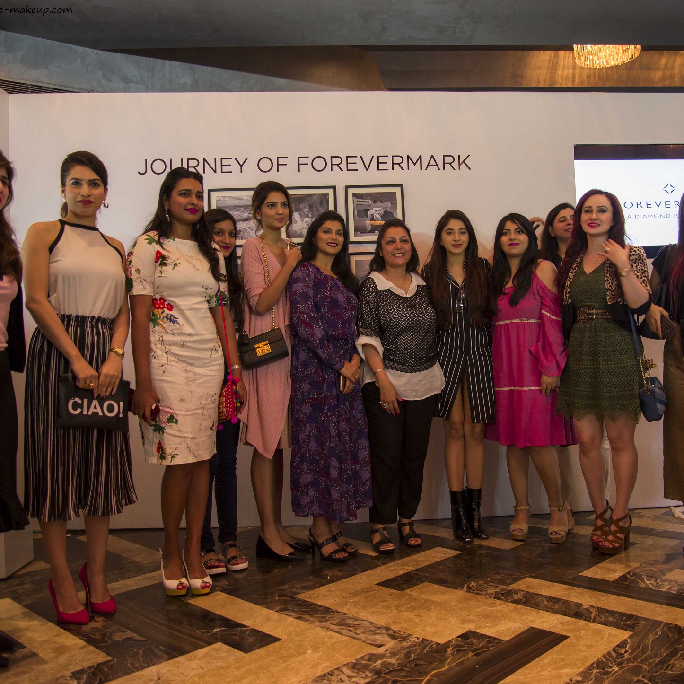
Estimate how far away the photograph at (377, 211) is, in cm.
403.0
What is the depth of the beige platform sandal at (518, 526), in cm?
353.0
